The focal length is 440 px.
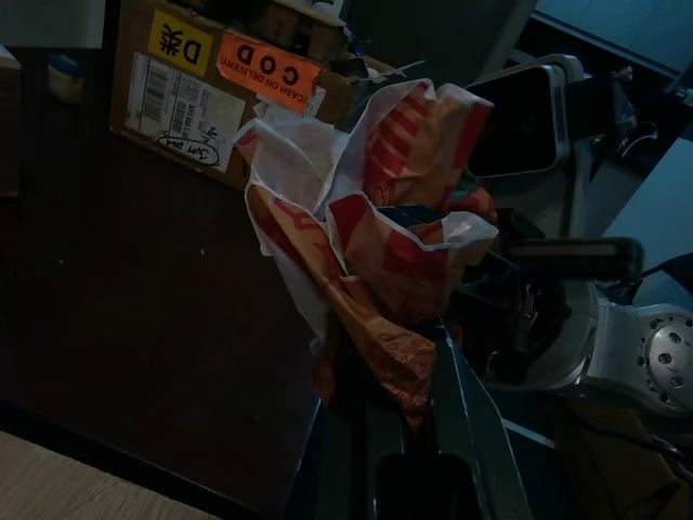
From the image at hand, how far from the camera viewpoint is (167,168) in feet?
1.895

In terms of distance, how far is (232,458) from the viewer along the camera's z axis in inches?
10.69

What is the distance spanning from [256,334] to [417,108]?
29.7 cm

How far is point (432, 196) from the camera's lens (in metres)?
0.117

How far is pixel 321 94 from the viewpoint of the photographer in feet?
1.801

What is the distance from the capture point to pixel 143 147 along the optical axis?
60.4 cm

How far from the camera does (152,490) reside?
24.2 centimetres

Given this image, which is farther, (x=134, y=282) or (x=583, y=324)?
(x=134, y=282)

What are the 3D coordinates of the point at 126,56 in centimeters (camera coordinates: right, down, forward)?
(-28.8, -25.5, 56.0)

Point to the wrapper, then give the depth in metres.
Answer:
[379, 239], 0.076 metres

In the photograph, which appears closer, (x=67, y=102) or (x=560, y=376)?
(x=560, y=376)

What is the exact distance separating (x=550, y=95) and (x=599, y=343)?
0.121m

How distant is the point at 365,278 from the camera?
77mm

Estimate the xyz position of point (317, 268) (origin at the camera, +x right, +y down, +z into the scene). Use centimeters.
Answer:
(-0.6, 0.2, 7.4)

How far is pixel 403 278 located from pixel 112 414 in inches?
10.21

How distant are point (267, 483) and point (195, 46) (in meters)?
0.508

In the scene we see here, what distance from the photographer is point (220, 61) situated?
54.9cm

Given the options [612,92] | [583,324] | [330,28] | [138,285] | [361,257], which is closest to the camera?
[361,257]
